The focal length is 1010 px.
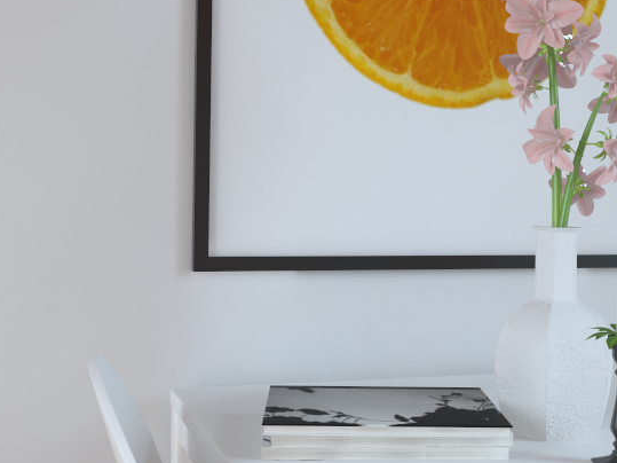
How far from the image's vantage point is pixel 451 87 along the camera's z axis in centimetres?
155

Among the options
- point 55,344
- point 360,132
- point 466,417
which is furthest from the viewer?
point 360,132

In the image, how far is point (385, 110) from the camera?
1522 mm

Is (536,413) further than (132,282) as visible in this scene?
No

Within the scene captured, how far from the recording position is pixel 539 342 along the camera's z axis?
1135 mm

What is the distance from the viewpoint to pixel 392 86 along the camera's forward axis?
1523mm

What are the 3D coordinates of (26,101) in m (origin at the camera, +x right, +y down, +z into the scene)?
(-0.38, -0.18, 1.39)

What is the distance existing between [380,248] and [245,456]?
54 cm

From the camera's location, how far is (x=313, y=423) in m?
1.04

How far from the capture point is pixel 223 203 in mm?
1459

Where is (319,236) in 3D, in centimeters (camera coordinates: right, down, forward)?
(2, 1, 150)

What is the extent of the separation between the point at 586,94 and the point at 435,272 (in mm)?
382

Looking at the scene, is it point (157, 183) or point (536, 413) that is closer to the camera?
point (536, 413)

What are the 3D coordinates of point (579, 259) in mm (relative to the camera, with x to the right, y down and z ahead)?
(436, 45, 1618)

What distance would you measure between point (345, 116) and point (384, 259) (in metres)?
0.22

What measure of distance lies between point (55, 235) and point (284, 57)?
0.41 m

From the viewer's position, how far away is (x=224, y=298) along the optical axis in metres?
1.48

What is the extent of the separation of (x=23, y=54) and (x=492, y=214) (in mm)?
734

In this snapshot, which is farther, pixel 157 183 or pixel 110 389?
pixel 157 183

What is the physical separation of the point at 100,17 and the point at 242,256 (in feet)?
1.28

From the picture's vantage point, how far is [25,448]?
1.41 metres

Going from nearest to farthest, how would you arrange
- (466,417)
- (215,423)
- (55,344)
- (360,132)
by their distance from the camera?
(466,417) → (215,423) → (55,344) → (360,132)

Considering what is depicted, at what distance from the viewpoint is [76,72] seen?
141 cm
